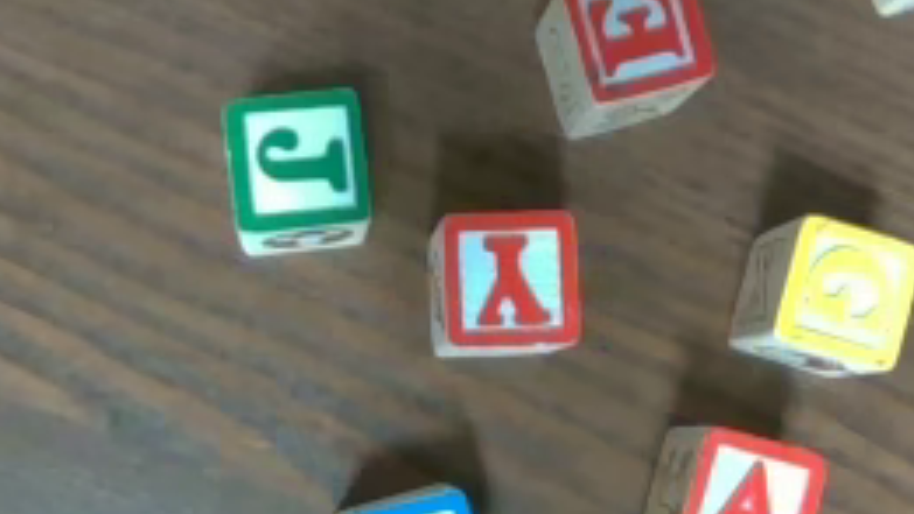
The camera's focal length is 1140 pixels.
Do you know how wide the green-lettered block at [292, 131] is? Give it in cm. Around 2.9 cm, I'd say.
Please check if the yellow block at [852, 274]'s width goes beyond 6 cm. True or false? false
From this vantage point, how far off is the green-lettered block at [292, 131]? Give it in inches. Looks like 9.9 in.
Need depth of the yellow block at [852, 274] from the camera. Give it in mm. Approximately 260 mm.
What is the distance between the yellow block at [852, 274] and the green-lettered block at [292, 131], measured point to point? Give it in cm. Straight line: 13.1 cm.
